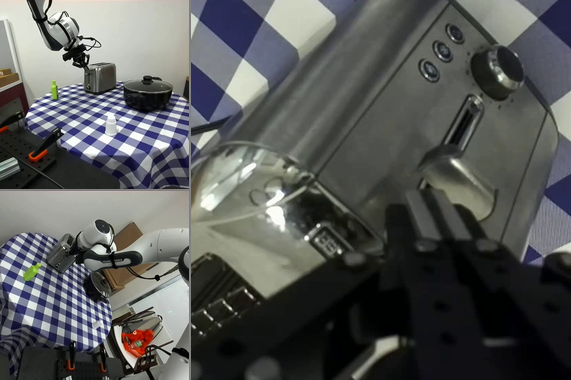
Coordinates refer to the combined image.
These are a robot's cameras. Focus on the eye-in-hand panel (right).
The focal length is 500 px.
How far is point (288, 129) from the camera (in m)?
0.20
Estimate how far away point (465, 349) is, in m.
0.09
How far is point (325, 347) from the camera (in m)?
0.11
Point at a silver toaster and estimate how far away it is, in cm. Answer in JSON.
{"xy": [365, 105], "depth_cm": 21.3}
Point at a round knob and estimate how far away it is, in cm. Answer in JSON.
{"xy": [498, 72], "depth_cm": 25.7}
